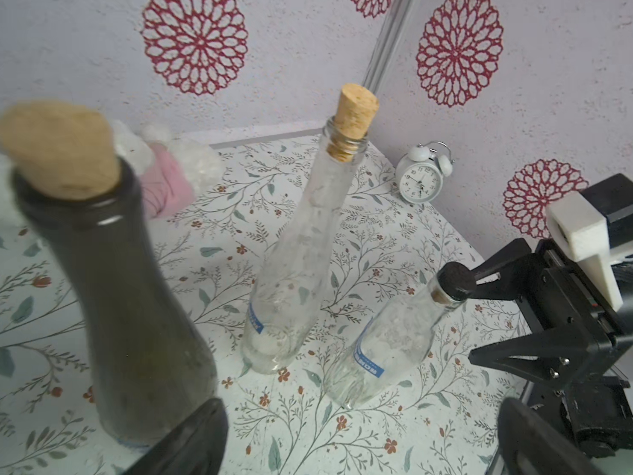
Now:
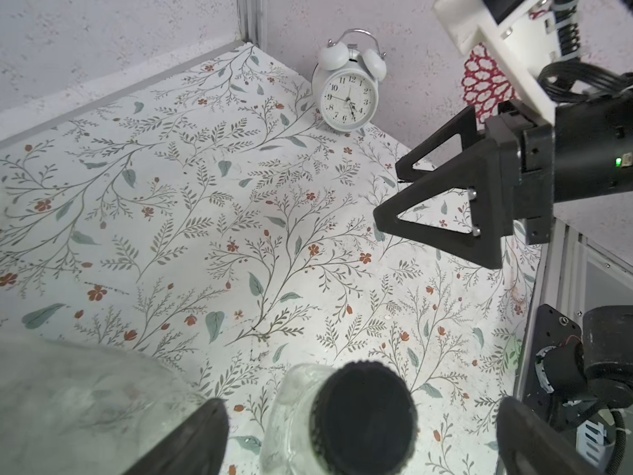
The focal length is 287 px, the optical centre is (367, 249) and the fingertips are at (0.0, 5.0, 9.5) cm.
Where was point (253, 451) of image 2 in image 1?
[315, 384]
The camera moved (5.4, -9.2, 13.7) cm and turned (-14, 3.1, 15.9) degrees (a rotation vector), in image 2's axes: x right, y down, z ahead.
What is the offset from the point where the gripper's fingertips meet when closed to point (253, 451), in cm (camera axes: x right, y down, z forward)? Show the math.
In image 1: (315, 384)
Lens distortion: small
Without the rotation = (315, 384) rotated by (14, -3.1, -15.9) degrees = (331, 317)
Disparity in y = 317 - 451 = -134 px
Pixels from centre = 317 - 249 = 68 px
Depth = (focal length * move down - pixels from centre * move ahead) / disparity = (287 * (-9.2) - 68 * 13.7) / (-134) = (-2640.4 - 931.6) / (-134) = -3572 / (-134) = 26.7 cm
Right of the camera ~ -10.5 cm
Down from the camera ~ 17.7 cm
From the fingertips = (right, down, depth) - fingertips = (-10.5, 17.7, 26.7) - (0.0, 5.0, 9.5) = (-10.5, 12.7, 17.2) cm
Is that point where the fingertips would close? no
